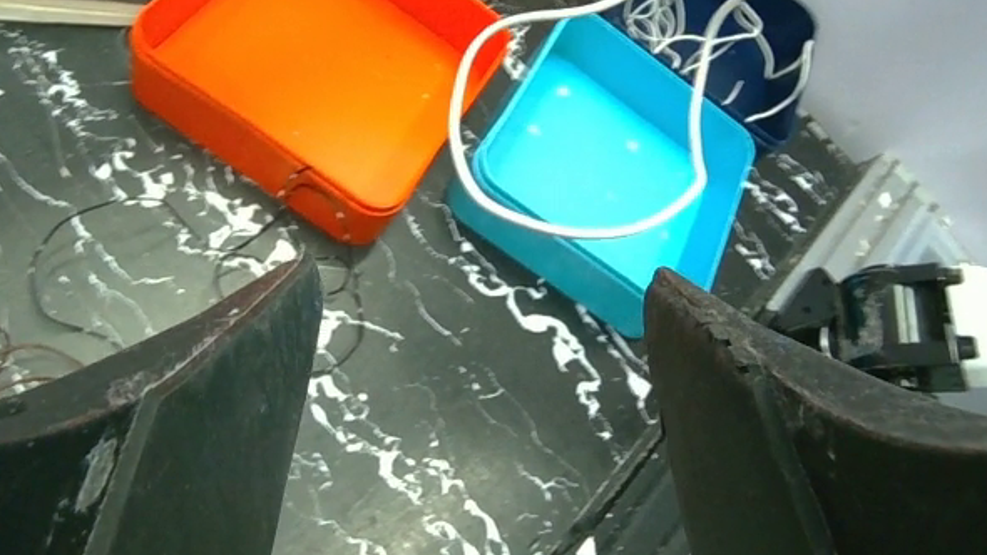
**Give the lateral move that would center the gripper on the orange tray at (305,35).**
Maybe 125 mm to the left.

**How far is the orange tray beyond where the jaws currently end, along the gripper axis?**
It's 325 mm.

